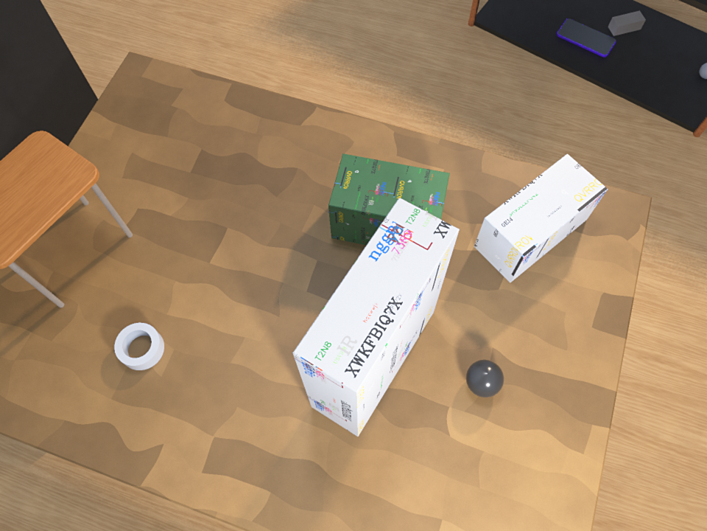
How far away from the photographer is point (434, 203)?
0.681 meters

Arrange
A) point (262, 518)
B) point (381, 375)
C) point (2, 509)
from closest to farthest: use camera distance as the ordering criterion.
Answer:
1. point (381, 375)
2. point (262, 518)
3. point (2, 509)

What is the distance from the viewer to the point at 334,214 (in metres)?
0.698

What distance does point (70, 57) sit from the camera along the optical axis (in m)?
0.959

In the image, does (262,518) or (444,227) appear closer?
(444,227)

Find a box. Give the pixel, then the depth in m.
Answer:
[378,193], 0.687 m

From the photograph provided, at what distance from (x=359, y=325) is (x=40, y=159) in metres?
0.396

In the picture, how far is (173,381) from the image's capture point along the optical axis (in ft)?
2.245

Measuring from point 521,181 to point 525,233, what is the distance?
0.446 feet

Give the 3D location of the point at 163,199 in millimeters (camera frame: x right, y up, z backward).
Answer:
(-238, 83, -780)

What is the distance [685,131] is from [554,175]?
3.539 feet

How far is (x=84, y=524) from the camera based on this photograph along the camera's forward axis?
1.201m

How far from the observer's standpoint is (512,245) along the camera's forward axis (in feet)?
2.196

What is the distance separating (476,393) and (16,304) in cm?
53.3

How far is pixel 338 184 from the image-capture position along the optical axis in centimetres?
69.3

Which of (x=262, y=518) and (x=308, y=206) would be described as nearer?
(x=262, y=518)

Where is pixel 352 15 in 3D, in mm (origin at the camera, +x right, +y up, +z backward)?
(-3, 696, -1737)

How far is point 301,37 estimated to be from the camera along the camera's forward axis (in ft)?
5.596
